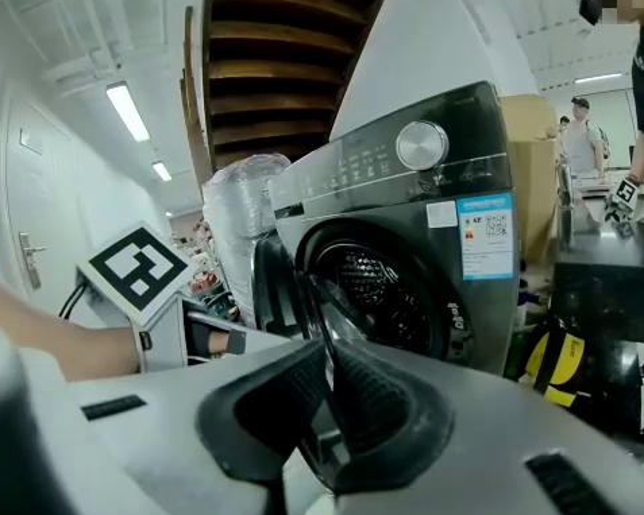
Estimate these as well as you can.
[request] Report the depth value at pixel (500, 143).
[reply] It's 16.1 cm away.
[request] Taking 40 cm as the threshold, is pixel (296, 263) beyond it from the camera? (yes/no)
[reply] yes
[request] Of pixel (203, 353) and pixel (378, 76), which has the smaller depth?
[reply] Pixel (203, 353), I think.
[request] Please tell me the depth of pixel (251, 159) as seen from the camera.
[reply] Close to 97.5 cm.
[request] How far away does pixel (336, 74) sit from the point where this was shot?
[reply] Around 139.2 cm.
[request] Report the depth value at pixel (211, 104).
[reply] About 113.6 cm from the camera.
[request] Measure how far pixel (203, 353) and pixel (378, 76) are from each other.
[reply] 189.6 cm or so.
